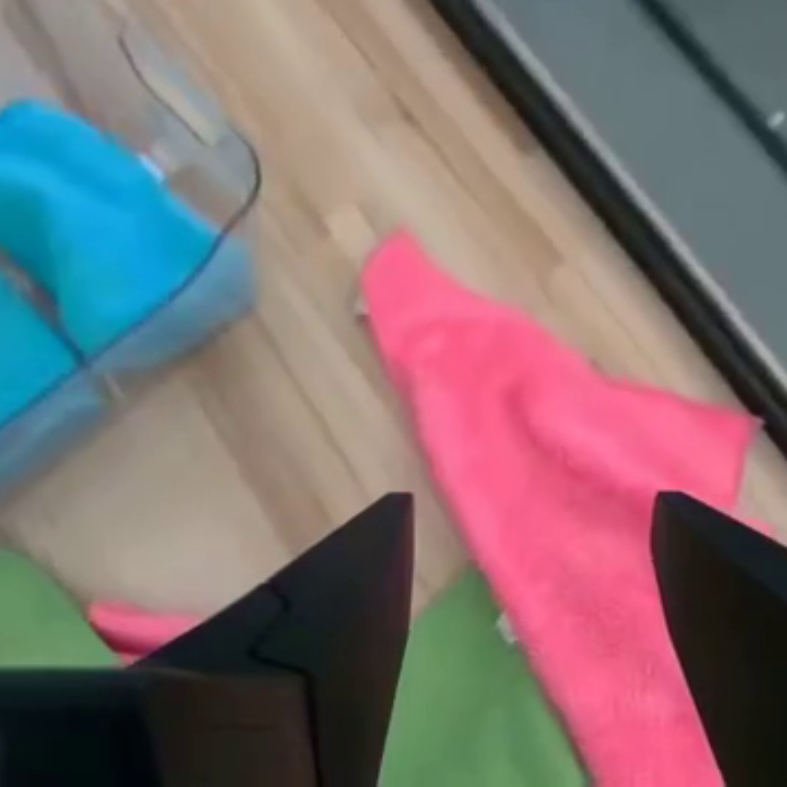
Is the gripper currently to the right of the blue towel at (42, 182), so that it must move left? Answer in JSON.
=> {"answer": true}
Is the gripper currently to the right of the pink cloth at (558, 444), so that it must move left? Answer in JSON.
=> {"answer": false}
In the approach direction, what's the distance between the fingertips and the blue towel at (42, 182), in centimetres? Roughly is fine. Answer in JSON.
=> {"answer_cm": 28}
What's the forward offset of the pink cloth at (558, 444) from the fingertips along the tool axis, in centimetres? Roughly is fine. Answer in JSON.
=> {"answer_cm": 27}
